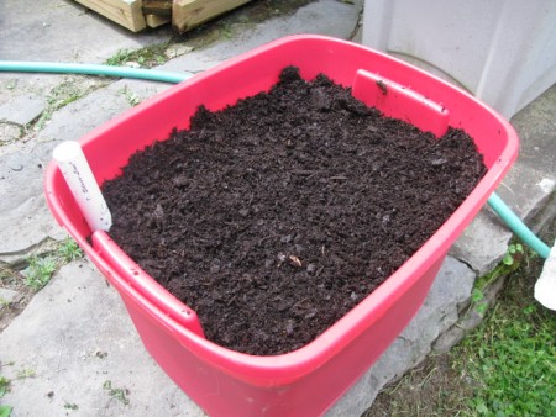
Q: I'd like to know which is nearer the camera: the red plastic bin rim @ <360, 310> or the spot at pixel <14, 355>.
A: The red plastic bin rim @ <360, 310>
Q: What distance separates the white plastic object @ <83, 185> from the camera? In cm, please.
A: 89.9 cm
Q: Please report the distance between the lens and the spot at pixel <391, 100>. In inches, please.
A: 44.0 in
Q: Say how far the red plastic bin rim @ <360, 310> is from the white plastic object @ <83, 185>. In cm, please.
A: 35.1 cm
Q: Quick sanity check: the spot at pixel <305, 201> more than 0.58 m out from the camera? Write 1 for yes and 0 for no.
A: 1
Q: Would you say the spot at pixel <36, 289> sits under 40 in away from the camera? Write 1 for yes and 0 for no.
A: 0
